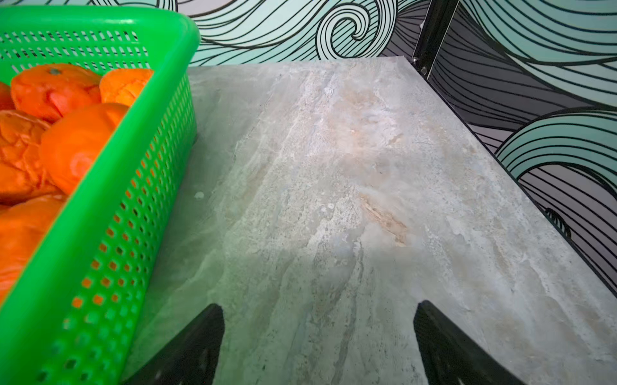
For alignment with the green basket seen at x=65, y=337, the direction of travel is left.
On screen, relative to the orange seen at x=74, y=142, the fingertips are lower.
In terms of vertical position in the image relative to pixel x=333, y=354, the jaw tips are further up.
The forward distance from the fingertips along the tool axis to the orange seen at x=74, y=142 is 7.0 centimetres.
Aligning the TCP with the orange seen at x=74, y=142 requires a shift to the left.
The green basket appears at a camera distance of 8.6 centimetres.
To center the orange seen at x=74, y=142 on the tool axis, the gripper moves 15.2 centimetres to the left and 5.3 centimetres up.
